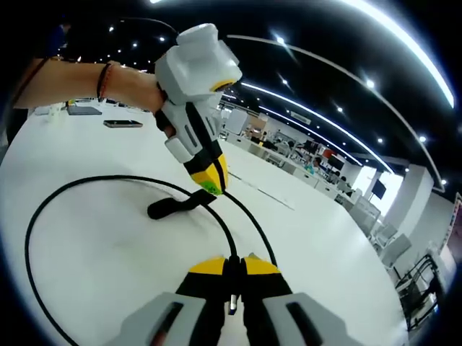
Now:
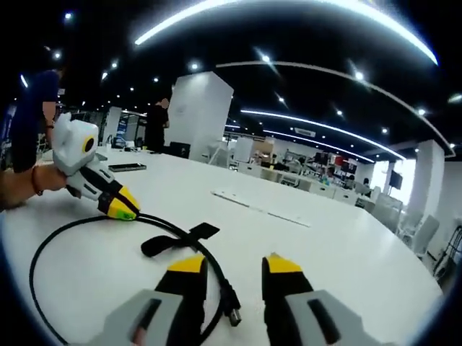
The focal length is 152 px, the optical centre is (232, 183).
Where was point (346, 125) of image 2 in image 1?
[344, 123]
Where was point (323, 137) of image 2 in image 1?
[318, 127]
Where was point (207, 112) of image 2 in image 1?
hidden
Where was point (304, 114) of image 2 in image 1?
[304, 101]
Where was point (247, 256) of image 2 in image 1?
[241, 226]
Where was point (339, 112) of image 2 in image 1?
[340, 109]
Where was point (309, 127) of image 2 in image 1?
[306, 114]
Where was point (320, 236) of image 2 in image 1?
[303, 221]
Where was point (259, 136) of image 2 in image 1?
[253, 111]
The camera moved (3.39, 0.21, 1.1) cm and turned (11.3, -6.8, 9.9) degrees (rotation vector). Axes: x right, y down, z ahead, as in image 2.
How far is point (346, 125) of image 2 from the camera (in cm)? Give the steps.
In image 1: (344, 123)
Lens distortion: too large to triangulate
Estimated depth ≈ 341.0 cm
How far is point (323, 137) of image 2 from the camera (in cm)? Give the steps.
In image 1: (318, 127)
Lens distortion: too large to triangulate
Estimated depth ≈ 455.5 cm
